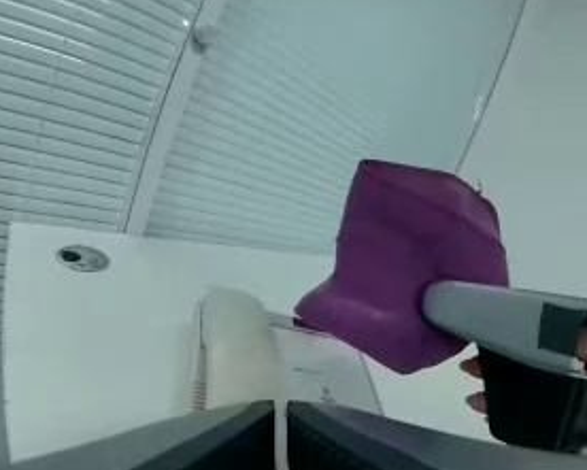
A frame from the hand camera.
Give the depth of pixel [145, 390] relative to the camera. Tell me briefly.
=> Close to 23.0 cm.
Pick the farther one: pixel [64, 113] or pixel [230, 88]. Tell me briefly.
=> Looks like pixel [230, 88].
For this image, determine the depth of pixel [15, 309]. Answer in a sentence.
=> Pixel [15, 309] sits about 23.5 cm away.
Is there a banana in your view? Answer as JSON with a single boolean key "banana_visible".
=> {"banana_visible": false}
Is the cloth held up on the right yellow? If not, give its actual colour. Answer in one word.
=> Purple
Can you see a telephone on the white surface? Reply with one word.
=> Yes
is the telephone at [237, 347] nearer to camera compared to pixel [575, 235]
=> yes
